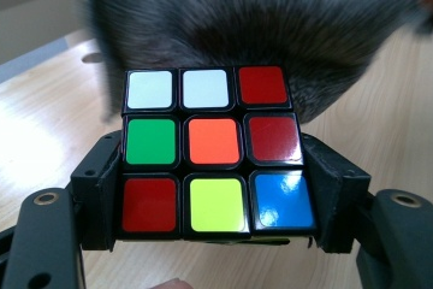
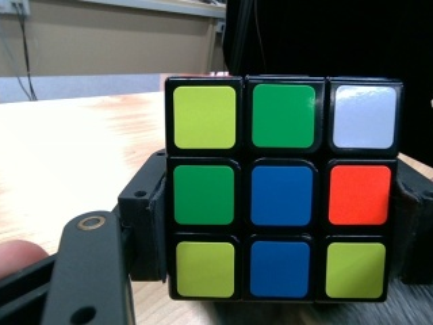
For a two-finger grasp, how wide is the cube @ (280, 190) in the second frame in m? 0.065 m.
